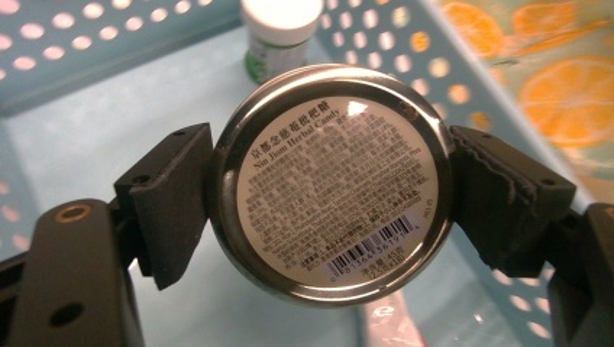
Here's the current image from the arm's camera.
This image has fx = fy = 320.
lens-to-point at (251, 174) distance:
7.4 centimetres
point-to-point distance the point at (54, 259)–the point at (307, 184):
5.0 centimetres
the point at (54, 259) z-depth:
5.3 centimetres
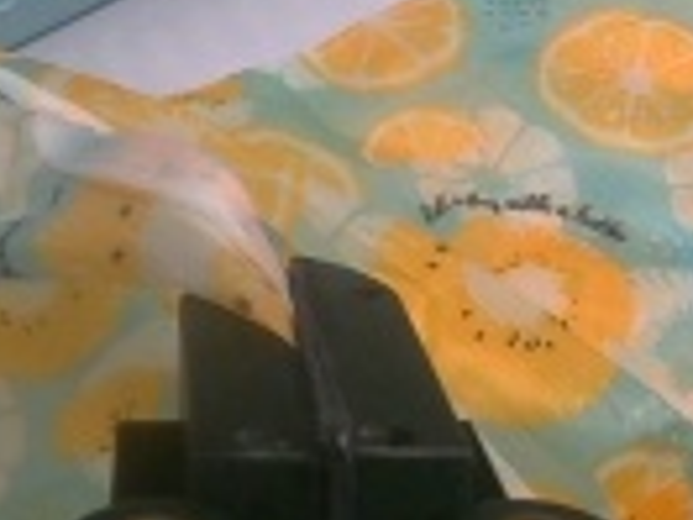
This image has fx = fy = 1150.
lens-to-point at (202, 97) distance:
30.5 centimetres
point-to-point distance the point at (202, 97)–the point at (286, 128):
2.6 centimetres
the point at (401, 133) z-depth:
30.3 centimetres
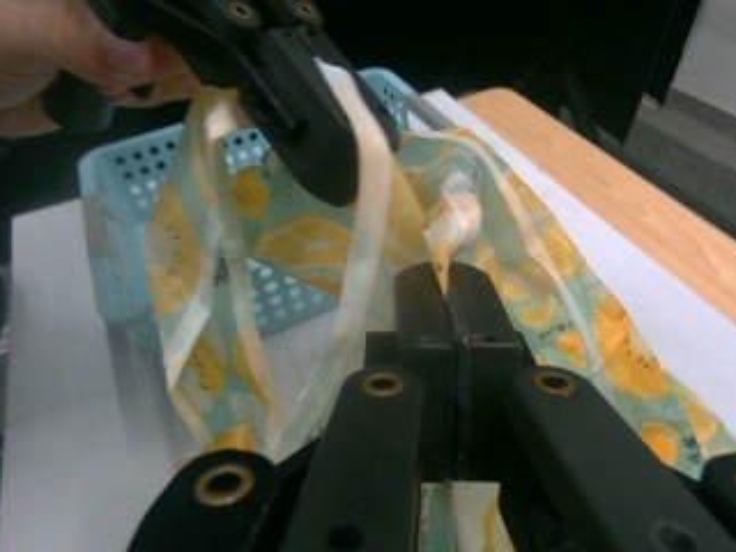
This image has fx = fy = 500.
lens-to-point at (548, 42) distance:
144.2 centimetres
point-to-point distance the point at (134, 180)–the point at (732, 146):
178.2 centimetres
the point at (100, 300) z-depth:
31.9 centimetres
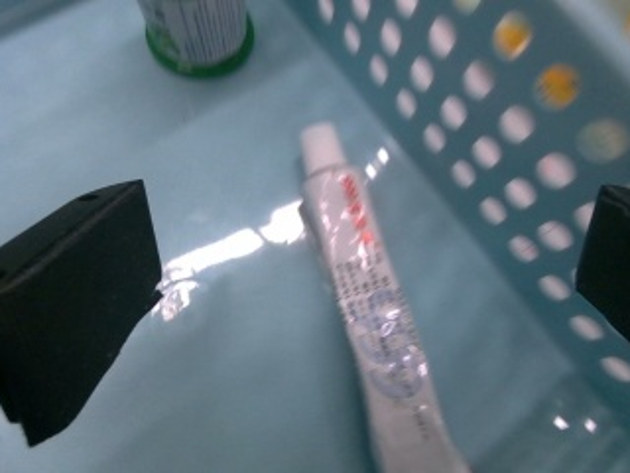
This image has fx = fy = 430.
lens-to-point at (77, 347) distance:
6.7 centimetres
point-to-point distance the point at (436, 66)–the point at (121, 312):
9.9 centimetres
the point at (402, 395) z-depth:
12.0 centimetres
